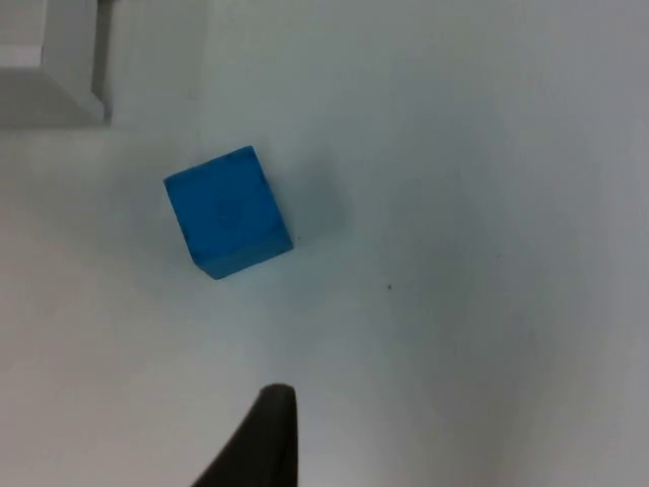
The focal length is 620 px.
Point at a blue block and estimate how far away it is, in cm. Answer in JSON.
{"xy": [228, 211], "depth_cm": 31.2}
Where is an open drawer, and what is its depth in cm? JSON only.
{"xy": [72, 51], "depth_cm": 34.9}
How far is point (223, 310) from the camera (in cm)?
35.4
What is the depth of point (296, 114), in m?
0.379
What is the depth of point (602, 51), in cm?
37.8
